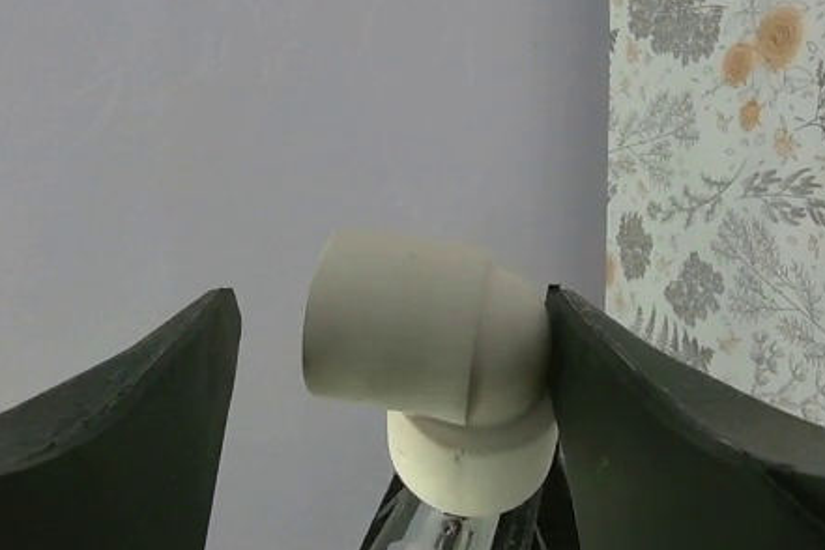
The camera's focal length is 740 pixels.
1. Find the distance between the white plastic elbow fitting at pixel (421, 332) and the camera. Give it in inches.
5.1
